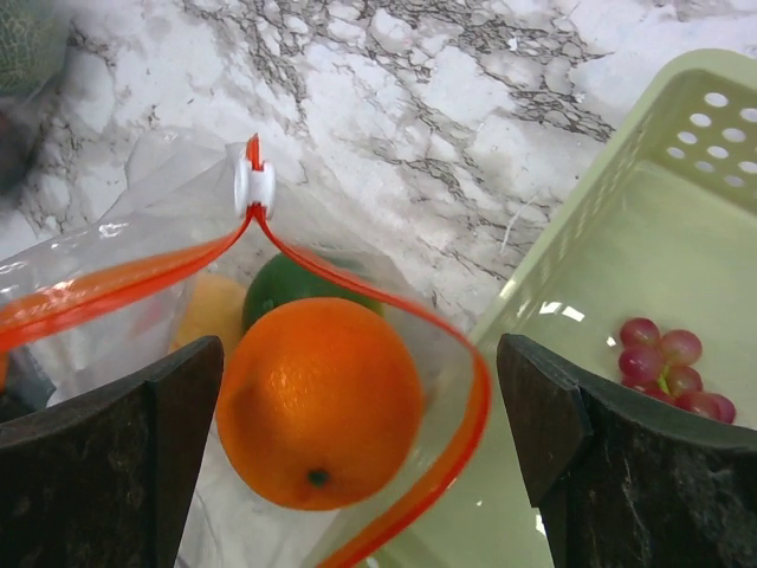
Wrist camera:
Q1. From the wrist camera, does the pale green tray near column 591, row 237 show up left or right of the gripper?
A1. right

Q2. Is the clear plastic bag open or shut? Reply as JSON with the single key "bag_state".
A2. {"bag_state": "open"}

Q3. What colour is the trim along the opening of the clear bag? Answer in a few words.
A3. Bright orange-red

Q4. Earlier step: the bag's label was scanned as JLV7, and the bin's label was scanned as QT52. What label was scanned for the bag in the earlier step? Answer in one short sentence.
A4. The bag's label was scanned as JLV7.

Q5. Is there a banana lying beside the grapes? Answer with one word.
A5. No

